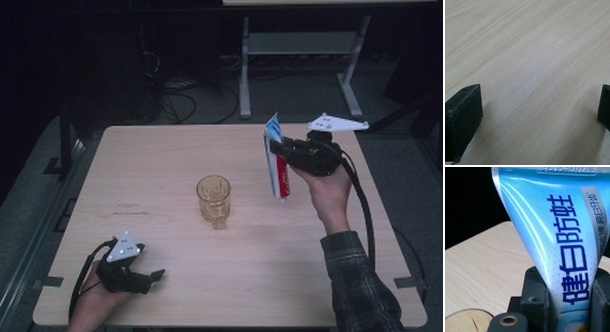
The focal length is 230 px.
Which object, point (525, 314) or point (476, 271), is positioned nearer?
point (525, 314)

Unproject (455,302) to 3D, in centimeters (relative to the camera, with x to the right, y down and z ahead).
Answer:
(-13.3, 9.8, 43.2)

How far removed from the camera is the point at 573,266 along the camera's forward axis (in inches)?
3.29

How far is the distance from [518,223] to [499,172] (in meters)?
0.021

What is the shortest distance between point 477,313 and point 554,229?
21.0cm

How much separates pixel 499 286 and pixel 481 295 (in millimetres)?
39

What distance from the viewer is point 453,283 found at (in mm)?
482

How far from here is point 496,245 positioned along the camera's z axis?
0.586 m

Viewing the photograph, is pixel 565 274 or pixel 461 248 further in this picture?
pixel 461 248

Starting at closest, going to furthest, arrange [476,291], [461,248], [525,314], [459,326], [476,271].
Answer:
[525,314] → [459,326] → [476,291] → [476,271] → [461,248]

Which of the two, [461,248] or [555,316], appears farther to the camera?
[461,248]

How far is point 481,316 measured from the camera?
0.267 meters

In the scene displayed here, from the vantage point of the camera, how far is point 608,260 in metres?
0.471

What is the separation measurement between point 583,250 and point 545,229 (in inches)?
0.63

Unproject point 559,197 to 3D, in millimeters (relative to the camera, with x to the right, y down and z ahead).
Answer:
(12, -20, 91)

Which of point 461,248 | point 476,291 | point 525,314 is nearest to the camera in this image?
point 525,314

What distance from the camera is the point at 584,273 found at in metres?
0.084

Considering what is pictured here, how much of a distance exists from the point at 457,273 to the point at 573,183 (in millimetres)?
455

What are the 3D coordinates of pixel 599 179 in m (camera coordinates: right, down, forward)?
(0.030, -0.029, 0.095)

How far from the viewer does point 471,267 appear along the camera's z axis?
52.3 cm

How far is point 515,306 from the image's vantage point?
83 millimetres

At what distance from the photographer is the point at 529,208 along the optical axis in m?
0.090
